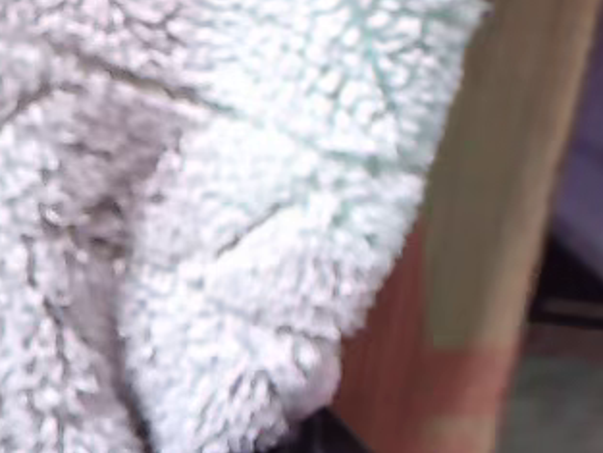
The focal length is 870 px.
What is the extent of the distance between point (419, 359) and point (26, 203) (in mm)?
61

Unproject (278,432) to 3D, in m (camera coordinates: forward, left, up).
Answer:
(0.106, 0.003, -0.025)

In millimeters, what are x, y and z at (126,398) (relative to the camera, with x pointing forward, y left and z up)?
(111, 23, -22)

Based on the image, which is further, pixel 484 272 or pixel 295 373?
pixel 484 272

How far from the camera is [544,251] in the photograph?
0.13m

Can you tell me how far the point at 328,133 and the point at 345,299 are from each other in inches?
0.78

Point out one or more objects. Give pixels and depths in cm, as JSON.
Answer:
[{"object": "towel", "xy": [56, 137], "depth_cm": 10.3}]

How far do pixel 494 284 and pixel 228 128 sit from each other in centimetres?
4.9

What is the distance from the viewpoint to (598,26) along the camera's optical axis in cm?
12.1

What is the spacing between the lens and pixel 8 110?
0.339 feet

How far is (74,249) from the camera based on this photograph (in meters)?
0.11

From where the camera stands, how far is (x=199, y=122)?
0.341ft

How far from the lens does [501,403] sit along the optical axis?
13.4 cm

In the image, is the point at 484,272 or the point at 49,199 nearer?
the point at 49,199

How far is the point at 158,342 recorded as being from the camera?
0.11 m

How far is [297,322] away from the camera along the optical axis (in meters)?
0.10
